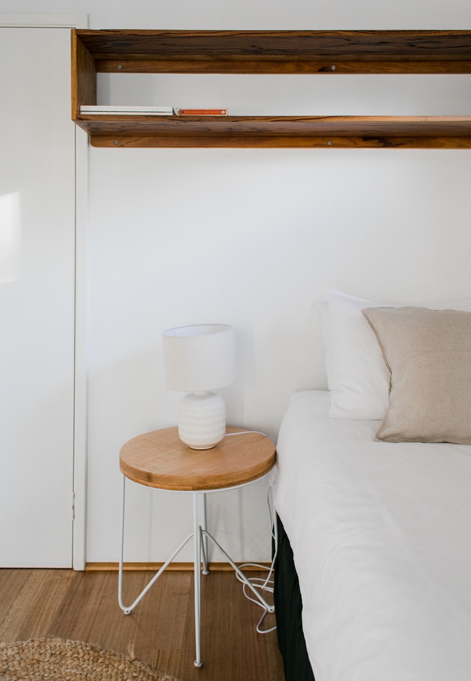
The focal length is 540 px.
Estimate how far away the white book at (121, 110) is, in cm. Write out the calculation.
Edge pixels: (80, 109), (174, 111)
True size ≈ 33.0 cm
Size in the image = √((174 − 80)² + (111 − 109)²) = 94 px
Depth = focal length × true size ÷ size in the image = 540 × 33.0 ÷ 94 = 189.6 cm
